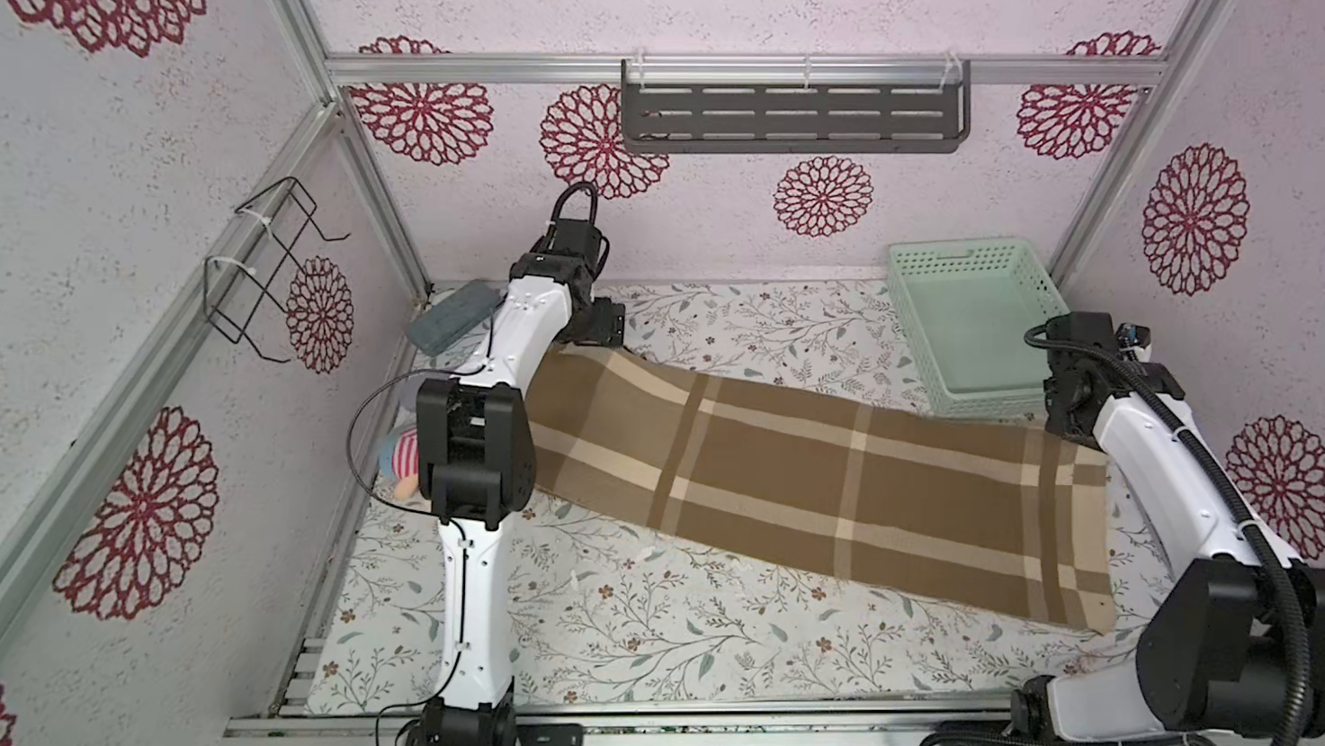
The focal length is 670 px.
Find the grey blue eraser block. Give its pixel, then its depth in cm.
(446, 321), 114.7 cm
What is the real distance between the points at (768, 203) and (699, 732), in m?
0.802
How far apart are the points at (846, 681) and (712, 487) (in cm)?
30.3
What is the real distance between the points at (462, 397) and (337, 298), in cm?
53.3
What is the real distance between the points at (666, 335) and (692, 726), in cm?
60.7
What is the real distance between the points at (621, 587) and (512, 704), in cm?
21.5
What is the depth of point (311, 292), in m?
0.948
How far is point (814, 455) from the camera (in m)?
1.007
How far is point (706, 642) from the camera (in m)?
0.842
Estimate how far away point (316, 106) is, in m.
0.951
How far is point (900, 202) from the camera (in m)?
1.162
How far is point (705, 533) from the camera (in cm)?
93.5
